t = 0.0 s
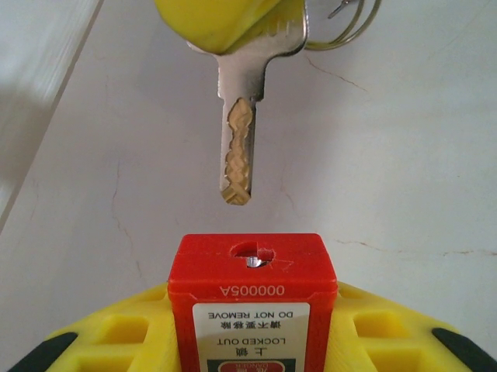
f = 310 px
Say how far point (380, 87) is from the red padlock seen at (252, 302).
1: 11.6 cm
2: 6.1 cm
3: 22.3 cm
3: 22.3 cm

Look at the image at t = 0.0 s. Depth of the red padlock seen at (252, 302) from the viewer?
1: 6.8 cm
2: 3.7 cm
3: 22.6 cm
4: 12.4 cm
1: 6.8 cm

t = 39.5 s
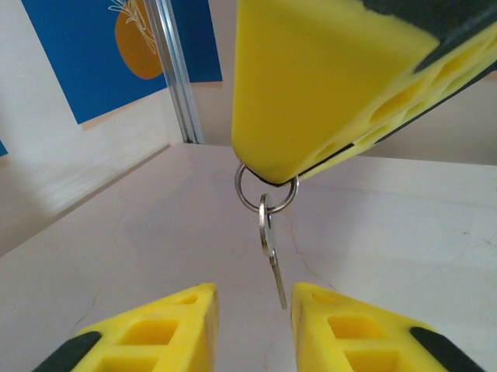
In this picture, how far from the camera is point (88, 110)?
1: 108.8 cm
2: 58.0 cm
2: 58.0 cm

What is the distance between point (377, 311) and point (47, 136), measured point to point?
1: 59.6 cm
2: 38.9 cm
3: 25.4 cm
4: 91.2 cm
1: 59.6 cm

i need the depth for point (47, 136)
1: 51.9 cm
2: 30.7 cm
1: 51.9 cm

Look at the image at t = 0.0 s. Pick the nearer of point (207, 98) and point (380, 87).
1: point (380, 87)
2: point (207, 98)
1: point (380, 87)

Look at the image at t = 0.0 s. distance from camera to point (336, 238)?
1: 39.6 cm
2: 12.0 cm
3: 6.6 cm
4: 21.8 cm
4: 21.8 cm

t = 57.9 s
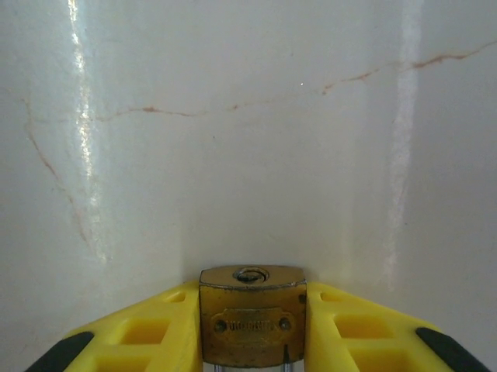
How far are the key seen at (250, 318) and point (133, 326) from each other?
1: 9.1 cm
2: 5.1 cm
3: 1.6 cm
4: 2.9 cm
4: 2.9 cm

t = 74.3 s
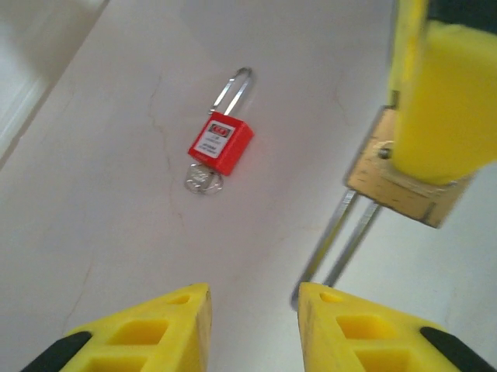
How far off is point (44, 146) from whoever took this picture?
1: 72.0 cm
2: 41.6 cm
2: 41.6 cm

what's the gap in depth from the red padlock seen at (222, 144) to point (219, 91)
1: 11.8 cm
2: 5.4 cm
2: 5.4 cm

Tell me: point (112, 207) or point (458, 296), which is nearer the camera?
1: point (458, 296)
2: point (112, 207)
1: point (458, 296)

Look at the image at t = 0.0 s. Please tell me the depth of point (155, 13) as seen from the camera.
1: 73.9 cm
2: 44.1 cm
2: 44.1 cm

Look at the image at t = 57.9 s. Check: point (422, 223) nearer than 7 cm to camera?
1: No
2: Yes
1: No

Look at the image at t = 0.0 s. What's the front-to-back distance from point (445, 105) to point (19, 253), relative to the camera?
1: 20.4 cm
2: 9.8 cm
1: 20.4 cm

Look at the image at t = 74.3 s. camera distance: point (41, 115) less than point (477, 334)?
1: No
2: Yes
1: No

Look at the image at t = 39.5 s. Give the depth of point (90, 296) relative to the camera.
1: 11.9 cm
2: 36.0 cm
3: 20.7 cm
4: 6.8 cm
2: 36.0 cm

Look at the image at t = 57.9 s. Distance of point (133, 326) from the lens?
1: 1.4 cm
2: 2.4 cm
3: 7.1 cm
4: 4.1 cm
3: 7.1 cm

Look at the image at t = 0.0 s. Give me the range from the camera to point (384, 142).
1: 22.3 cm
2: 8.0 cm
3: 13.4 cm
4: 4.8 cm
1: 22.3 cm

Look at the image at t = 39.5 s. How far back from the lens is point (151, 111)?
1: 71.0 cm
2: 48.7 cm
1: 71.0 cm

